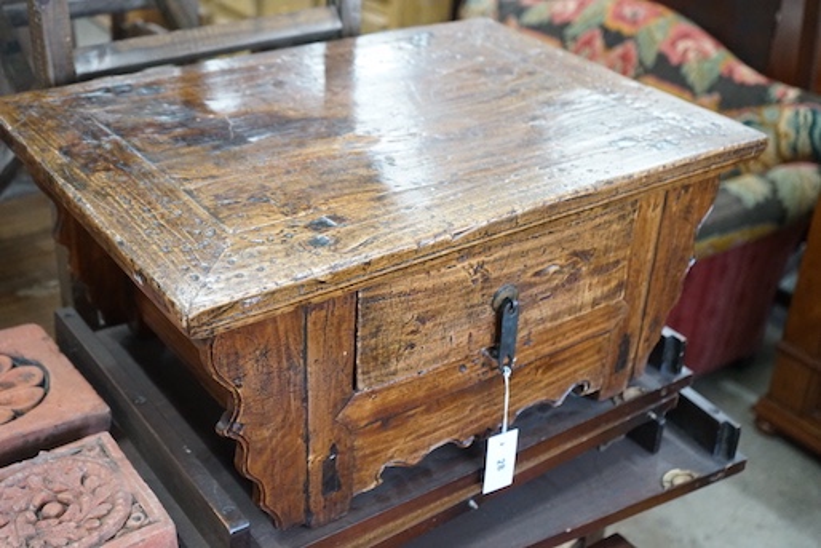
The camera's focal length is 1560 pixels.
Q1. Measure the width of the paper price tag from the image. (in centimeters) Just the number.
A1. 3

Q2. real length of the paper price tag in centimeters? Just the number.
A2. 7

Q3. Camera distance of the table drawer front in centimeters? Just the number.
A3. 146

